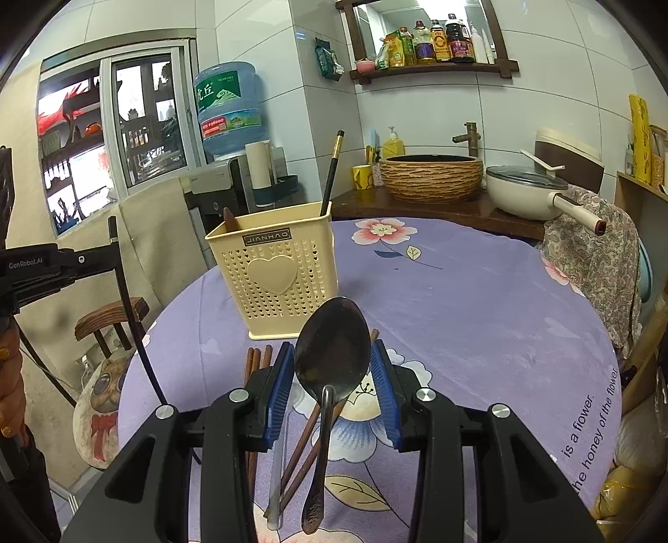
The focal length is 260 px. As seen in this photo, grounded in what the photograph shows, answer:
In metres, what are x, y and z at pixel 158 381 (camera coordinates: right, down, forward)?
(-0.243, 0.139, 0.276)

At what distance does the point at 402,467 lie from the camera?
0.537ft

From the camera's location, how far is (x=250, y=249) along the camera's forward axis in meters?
0.264

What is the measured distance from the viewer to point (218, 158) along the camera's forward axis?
879 millimetres

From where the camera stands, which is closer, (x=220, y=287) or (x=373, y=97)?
(x=220, y=287)

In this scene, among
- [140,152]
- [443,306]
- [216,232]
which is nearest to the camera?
[216,232]

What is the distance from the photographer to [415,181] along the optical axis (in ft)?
2.374

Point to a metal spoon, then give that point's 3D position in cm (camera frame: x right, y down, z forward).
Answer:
[331, 363], at (-0.1, 3.9, 11.7)

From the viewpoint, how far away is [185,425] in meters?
0.064

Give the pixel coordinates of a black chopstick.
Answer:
[129,309]

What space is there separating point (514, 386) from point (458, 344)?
3.44 inches

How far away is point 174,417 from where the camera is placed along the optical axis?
0.060 metres

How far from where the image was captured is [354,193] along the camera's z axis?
3.376ft

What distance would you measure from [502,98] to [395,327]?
1.087 metres

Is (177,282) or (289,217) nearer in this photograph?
(289,217)

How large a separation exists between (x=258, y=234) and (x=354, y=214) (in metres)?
0.649

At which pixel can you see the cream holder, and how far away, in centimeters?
[272, 272], 27.8 centimeters

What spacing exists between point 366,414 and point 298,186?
96.0cm

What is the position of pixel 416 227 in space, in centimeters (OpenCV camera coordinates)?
(20.3, -13.3, 59.8)

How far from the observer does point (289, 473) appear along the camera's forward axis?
173 millimetres
